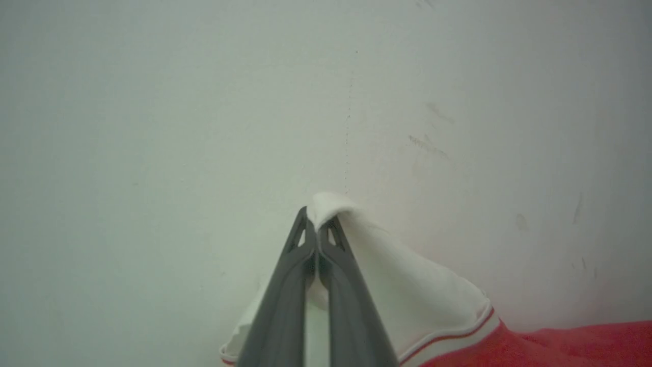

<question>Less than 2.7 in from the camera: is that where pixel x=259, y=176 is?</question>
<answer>no</answer>
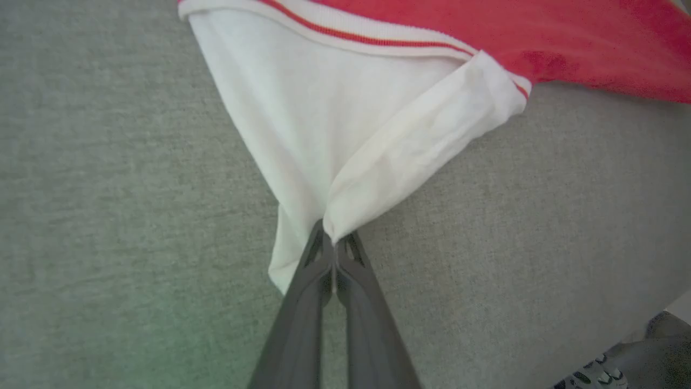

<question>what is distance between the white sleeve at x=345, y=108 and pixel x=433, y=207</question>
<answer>2.3 in</answer>
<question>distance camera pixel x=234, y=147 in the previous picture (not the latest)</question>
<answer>6.2 in</answer>
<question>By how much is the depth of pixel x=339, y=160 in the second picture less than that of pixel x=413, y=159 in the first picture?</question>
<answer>2.6 in</answer>
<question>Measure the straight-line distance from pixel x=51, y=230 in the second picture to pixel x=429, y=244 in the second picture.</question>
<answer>5.4 in</answer>
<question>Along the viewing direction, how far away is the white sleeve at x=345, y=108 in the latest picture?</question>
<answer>4.4 in</answer>
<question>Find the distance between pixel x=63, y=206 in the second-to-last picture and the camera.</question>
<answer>5.6 in</answer>
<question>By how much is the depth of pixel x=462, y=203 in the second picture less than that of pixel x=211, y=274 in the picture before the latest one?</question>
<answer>1.3 in</answer>
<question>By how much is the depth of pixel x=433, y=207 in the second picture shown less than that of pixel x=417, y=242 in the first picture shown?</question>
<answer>2.1 in</answer>
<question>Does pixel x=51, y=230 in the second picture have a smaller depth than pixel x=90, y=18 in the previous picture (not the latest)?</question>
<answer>yes</answer>
